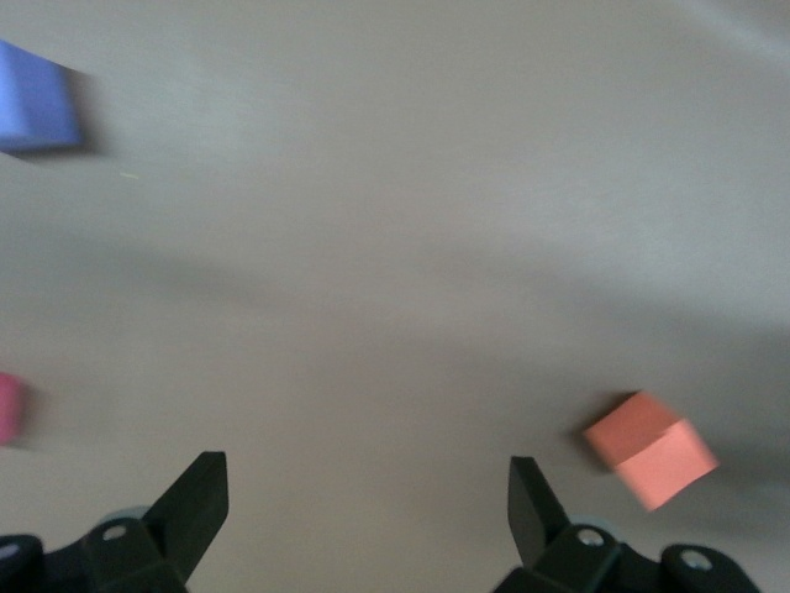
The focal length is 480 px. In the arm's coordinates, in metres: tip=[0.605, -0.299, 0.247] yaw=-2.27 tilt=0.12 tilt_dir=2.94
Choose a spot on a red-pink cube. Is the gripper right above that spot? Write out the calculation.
Red-pink cube: pixel (8, 408)
Going straight down, the gripper lands at: (370, 318)
Error right in the picture ≈ -0.318 m
Error up in the picture ≈ -0.070 m
Picture right, in the arm's axes = (cos(yaw), sin(yaw)) = (cos(-2.27), sin(-2.27)) = (-0.644, -0.765)
Picture up, in the arm's axes = (-sin(yaw), cos(yaw)) = (0.765, -0.644)
Move = error right × picture right + error up × picture up = -0.318 × (-0.644, -0.765) + (-0.070) × (0.765, -0.644) = (0.151, 0.288) m
New position = tip + move = (0.605, -0.299) + (0.151, 0.288) = (0.756, -0.011) m
Length of the move = √(0.151² + 0.288²) = 0.325 m
Lined up (within 0.02 m)? 0.325 ≥ 0.02, so no
